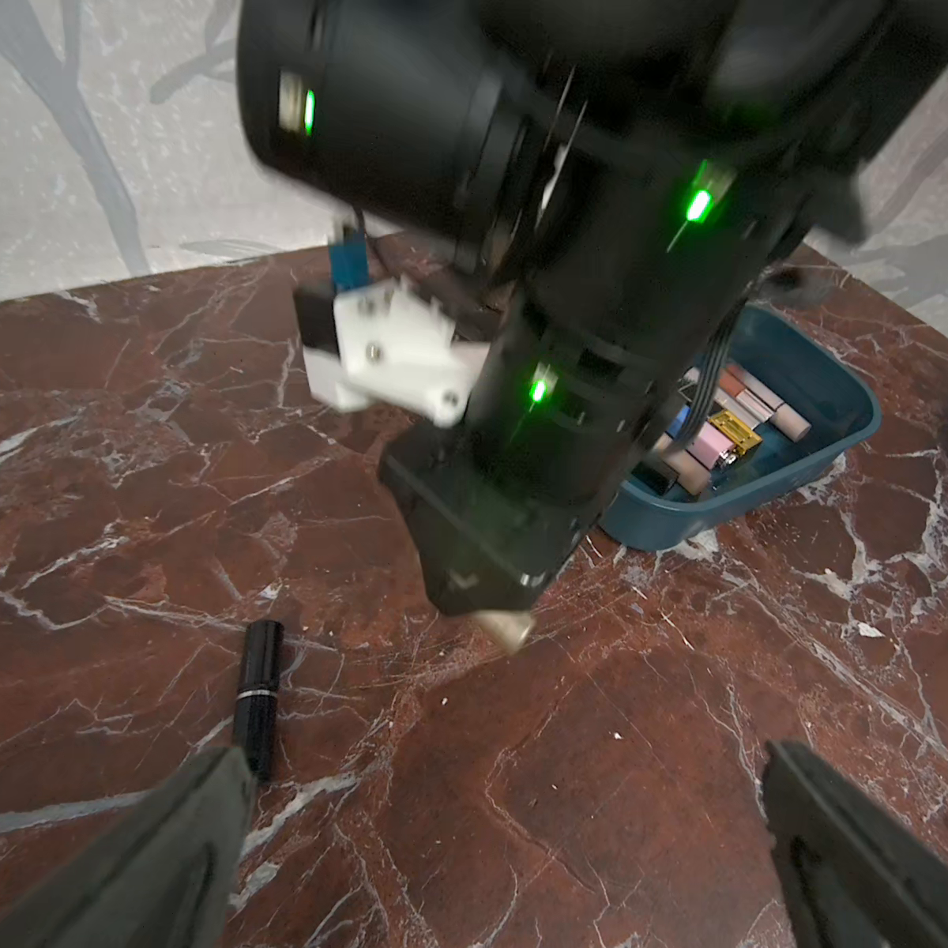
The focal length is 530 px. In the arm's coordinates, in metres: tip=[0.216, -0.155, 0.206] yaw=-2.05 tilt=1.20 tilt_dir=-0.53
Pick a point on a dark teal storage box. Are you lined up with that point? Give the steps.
Dark teal storage box: at (649, 521)
Spot straight below the gripper: (451, 898)
Error right in the picture ≈ 0.111 m
Error up in the picture ≈ 0.174 m
Picture right, in the arm's axes = (cos(yaw), sin(yaw)) = (cos(-2.05), sin(-2.05)) = (-0.461, -0.887)
Picture up, in the arm's axes = (-sin(yaw), cos(yaw)) = (0.887, -0.461)
Move = error right × picture right + error up × picture up = 0.111 × (-0.461, -0.887) + 0.174 × (0.887, -0.461) = (0.103, -0.179) m
New position = tip + move = (0.216, -0.155) + (0.103, -0.179) = (0.319, -0.334) m
Length of the move = √(0.103² + (-0.179)²) = 0.207 m
Lined up (within 0.02 m)? 0.207 ≥ 0.02, so no
